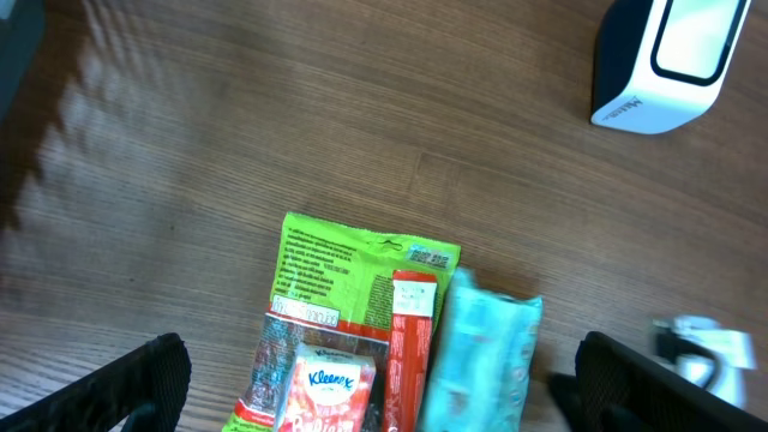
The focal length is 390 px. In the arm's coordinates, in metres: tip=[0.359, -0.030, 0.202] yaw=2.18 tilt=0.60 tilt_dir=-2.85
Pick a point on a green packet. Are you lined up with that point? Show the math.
Green packet: at (340, 259)
Going straight down, the gripper lands at: (326, 291)
Gap right in the picture ≈ 0.010 m
Gap up in the picture ≈ 0.023 m
Picture right, in the arm's axes = (cos(yaw), sin(yaw)) = (cos(2.18), sin(2.18)) = (-0.572, 0.820)
Picture up, in the arm's axes = (-sin(yaw), cos(yaw)) = (-0.820, -0.572)
Move = gap right × picture right + gap up × picture up = 0.010 × (-0.572, 0.820) + 0.023 × (-0.820, -0.572) = (-0.025, -0.005) m
Target = tip + move = (0.359, -0.030) + (-0.025, -0.005) = (0.334, -0.035) m
Distance to move = √((-0.025)² + (-0.005)²) = 0.025 m
Lined up (within 0.02 m)? 0.025 ≥ 0.02, so no
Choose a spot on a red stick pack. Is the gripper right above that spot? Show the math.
Red stick pack: at (414, 283)
Going straight down, the gripper lands at: (326, 291)
Gap right in the picture ≈ 0.064 m
Gap up in the picture ≈ 0.005 m
Picture right, in the arm's axes = (cos(yaw), sin(yaw)) = (cos(2.18), sin(2.18)) = (-0.572, 0.820)
Picture up, in the arm's axes = (-sin(yaw), cos(yaw)) = (-0.820, -0.572)
Move = gap right × picture right + gap up × picture up = 0.064 × (-0.572, 0.820) + 0.005 × (-0.820, -0.572) = (-0.041, 0.050) m
Target = tip + move = (0.359, -0.030) + (-0.041, 0.050) = (0.318, 0.020) m
Distance to move = √((-0.041)² + 0.050²) = 0.065 m
Lined up (within 0.02 m)? 0.065 ≥ 0.02, so no
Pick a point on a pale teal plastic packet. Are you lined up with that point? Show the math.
Pale teal plastic packet: at (478, 378)
Going straight down, the gripper lands at: (326, 291)
Gap right in the picture ≈ 0.111 m
Gap up in the picture ≈ -0.063 m
Picture right, in the arm's axes = (cos(yaw), sin(yaw)) = (cos(2.18), sin(2.18)) = (-0.572, 0.820)
Picture up, in the arm's axes = (-sin(yaw), cos(yaw)) = (-0.820, -0.572)
Move = gap right × picture right + gap up × picture up = 0.111 × (-0.572, 0.820) + (-0.063) × (-0.820, -0.572) = (-0.012, 0.127) m
Target = tip + move = (0.359, -0.030) + (-0.012, 0.127) = (0.347, 0.097) m
Distance to move = √((-0.012)² + 0.127²) = 0.128 m
Lined up (within 0.02 m)? 0.128 ≥ 0.02, so no
